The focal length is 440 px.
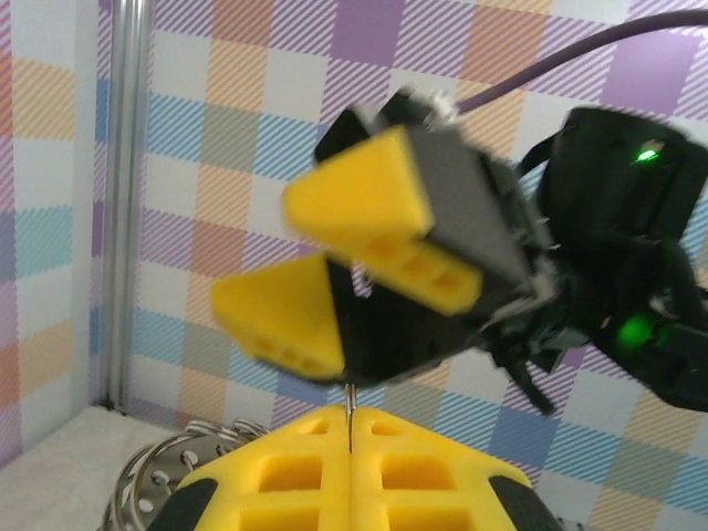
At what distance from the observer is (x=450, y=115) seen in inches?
8.57

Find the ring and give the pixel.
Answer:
[155,476]

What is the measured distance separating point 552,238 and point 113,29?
0.652 m

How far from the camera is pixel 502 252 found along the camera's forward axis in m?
0.124

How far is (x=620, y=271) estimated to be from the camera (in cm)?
22.6

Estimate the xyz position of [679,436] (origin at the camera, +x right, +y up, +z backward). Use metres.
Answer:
(0.474, -0.242, -0.614)

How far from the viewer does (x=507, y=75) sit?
21.52 inches

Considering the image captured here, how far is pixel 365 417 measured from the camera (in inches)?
3.28

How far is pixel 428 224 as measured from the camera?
111mm

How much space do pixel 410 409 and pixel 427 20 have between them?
21.94 inches

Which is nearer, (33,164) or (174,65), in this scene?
(33,164)

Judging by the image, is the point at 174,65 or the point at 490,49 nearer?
the point at 490,49

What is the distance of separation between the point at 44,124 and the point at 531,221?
0.604 metres

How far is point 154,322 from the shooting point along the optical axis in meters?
0.743

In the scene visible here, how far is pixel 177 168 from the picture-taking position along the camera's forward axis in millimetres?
669

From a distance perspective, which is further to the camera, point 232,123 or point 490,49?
point 232,123

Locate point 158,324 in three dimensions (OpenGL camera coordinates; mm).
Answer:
(-324, -99, -742)

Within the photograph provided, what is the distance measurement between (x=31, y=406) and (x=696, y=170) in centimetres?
78.4
